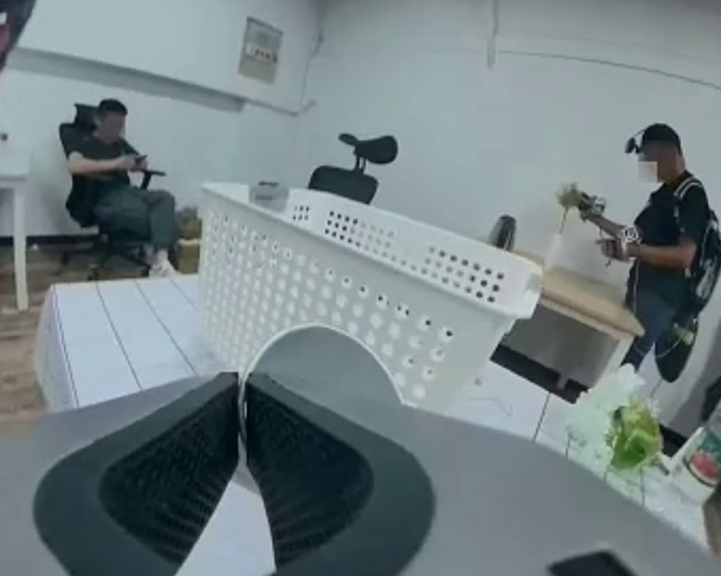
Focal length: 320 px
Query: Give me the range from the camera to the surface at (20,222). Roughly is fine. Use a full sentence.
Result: The z-distance from the camera to the surface at (20,222) is 36 in.
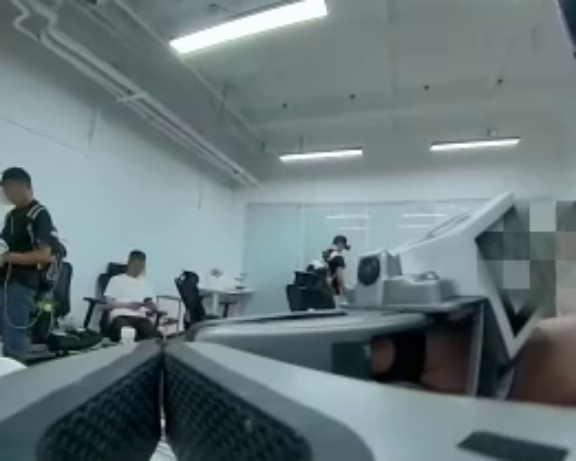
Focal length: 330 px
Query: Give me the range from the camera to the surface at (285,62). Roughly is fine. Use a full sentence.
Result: The z-distance from the camera to the surface at (285,62) is 157 in.
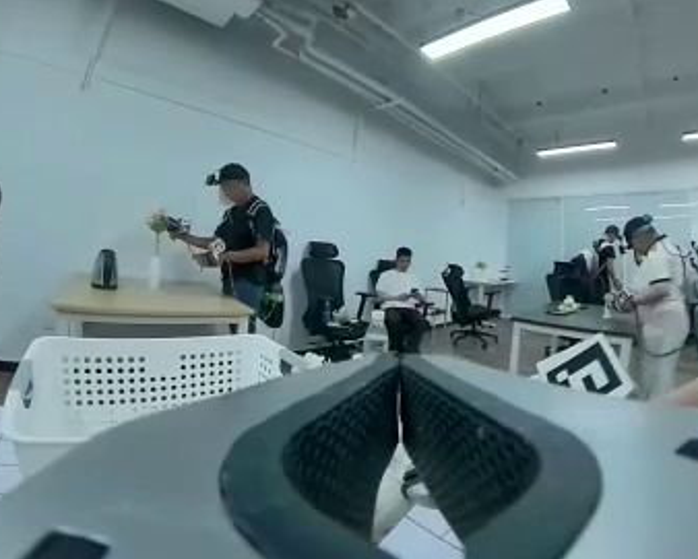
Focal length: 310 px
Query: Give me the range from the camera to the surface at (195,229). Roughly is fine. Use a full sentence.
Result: The z-distance from the camera to the surface at (195,229) is 99 in.
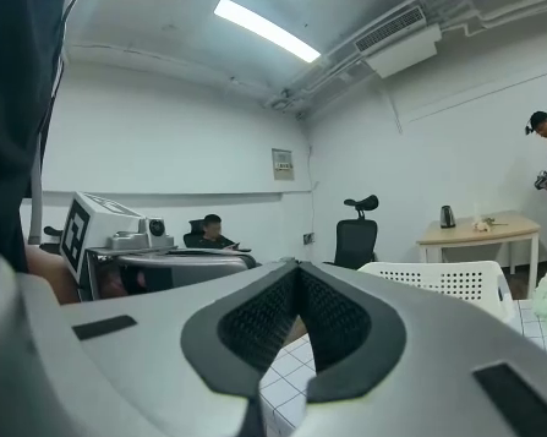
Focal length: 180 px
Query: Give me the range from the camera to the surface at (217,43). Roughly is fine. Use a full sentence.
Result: The z-distance from the camera to the surface at (217,43) is 68 in.
